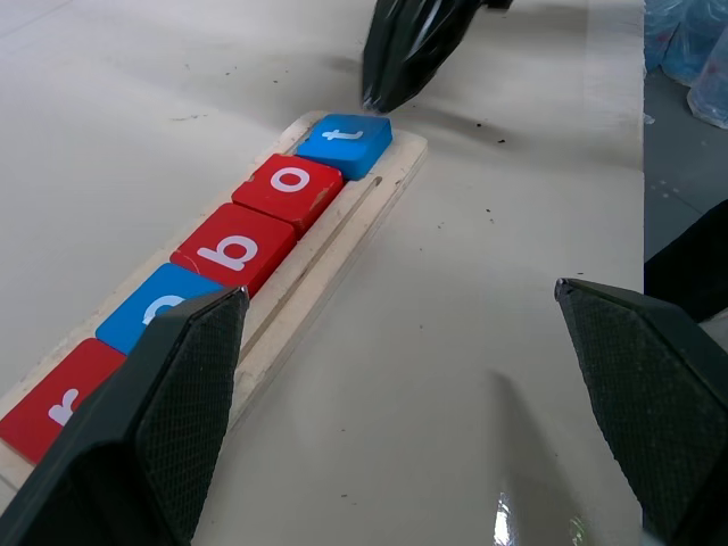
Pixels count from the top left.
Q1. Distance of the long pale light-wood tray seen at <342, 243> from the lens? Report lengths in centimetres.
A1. 15.7 cm

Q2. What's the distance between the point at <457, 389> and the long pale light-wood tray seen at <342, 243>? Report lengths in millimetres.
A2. 63 mm

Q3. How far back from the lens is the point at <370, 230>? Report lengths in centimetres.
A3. 16.3 cm

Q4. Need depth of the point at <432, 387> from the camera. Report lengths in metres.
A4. 0.125 m

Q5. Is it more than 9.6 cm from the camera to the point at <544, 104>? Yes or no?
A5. Yes

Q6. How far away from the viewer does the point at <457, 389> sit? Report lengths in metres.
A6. 0.125 m

